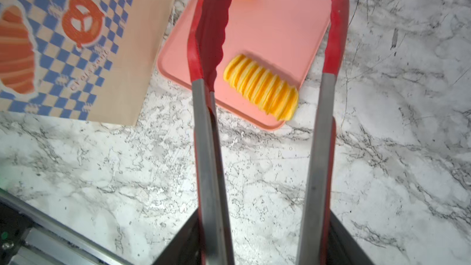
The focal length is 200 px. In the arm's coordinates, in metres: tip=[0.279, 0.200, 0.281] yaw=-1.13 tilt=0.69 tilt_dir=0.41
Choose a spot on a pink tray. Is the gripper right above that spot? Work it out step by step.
Pink tray: at (276, 27)
Going straight down, the gripper lands at: (257, 169)
Offset right in the picture ≈ 0.039 m
Offset up in the picture ≈ 0.258 m
Picture right, in the arm's axes = (cos(yaw), sin(yaw)) = (cos(-1.13), sin(-1.13)) = (0.427, -0.904)
Picture up, in the arm's axes = (-sin(yaw), cos(yaw)) = (0.904, 0.427)
Move = offset right · picture right + offset up · picture up = 0.039 · (0.427, -0.904) + 0.258 · (0.904, 0.427) = (0.250, 0.075) m
Goal = tip + move = (0.279, 0.200) + (0.250, 0.075) = (0.529, 0.275) m
Length of the move = √(0.250² + 0.075²) = 0.261 m
Lined up (within 0.02 m)? 0.261 ≥ 0.02, so no
